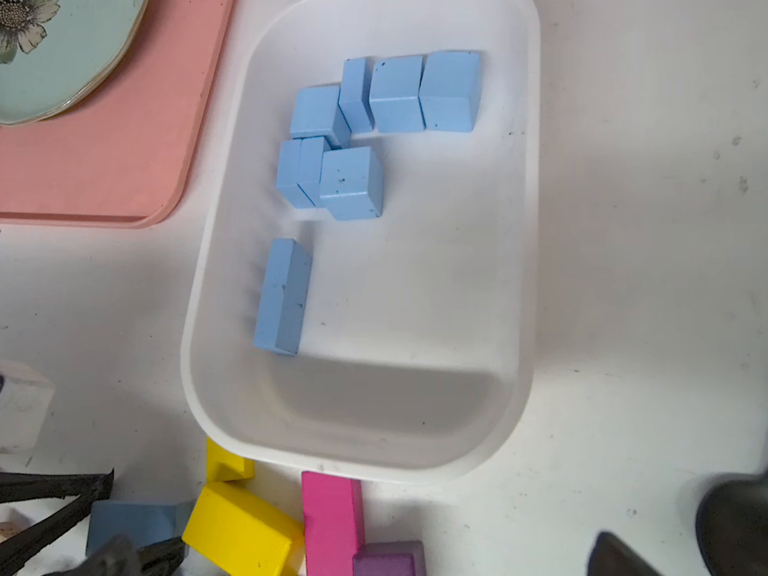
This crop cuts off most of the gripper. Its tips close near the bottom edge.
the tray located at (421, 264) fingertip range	188mm
